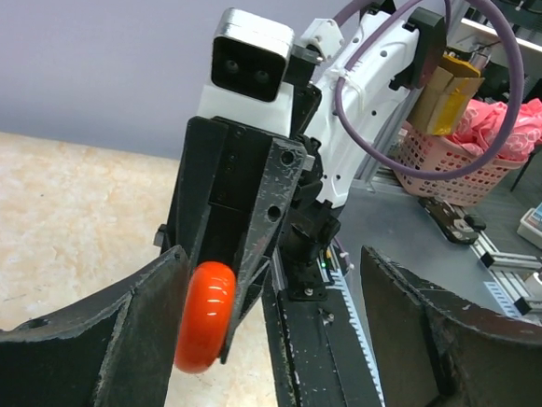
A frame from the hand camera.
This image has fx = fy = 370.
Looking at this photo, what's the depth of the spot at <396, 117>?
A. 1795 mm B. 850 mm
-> B
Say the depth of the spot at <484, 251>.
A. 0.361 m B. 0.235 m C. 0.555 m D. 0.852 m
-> D
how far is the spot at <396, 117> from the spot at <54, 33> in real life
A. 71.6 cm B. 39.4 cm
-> A
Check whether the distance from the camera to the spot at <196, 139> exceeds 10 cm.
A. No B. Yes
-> B
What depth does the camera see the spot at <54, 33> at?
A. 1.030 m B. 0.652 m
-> B
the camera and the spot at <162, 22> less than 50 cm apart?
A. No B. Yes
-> A
